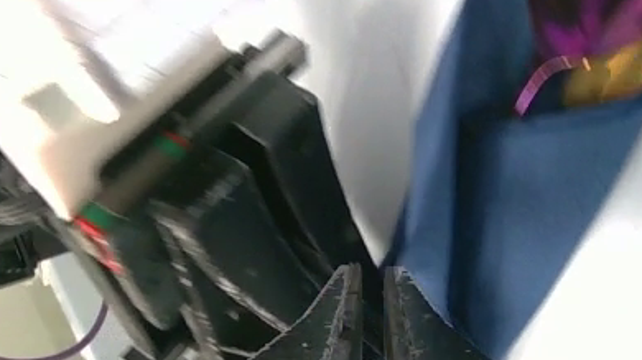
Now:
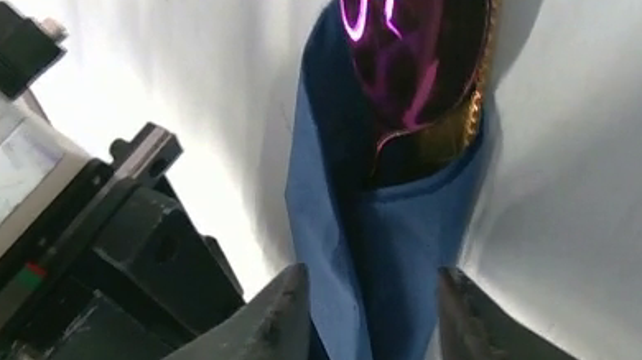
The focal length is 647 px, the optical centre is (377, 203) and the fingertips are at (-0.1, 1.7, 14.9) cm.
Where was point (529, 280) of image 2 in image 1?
out of view
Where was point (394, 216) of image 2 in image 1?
[527, 154]
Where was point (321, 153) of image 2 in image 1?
[454, 88]
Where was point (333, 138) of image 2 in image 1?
[473, 73]
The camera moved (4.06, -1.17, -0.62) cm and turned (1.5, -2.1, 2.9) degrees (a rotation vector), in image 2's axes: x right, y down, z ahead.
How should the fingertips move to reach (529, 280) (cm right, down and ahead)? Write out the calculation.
In image 1: out of view, so can't triangulate
Depth by eye ≈ 14.2 cm
Right of the camera = (x - centre x) × depth / focal length = (529 - 377) × 14.2 / 647 = 3.3 cm
Down from the camera = (y - centre y) × depth / focal length = (280 - 203) × 14.2 / 647 = 1.7 cm
From the fingertips = (right, down, depth) - fingertips = (3.3, 1.7, 14.2) - (-0.1, 1.7, 14.9) = (3.4, 0.0, -0.7) cm
Would the fingertips close on that exact spot? maybe
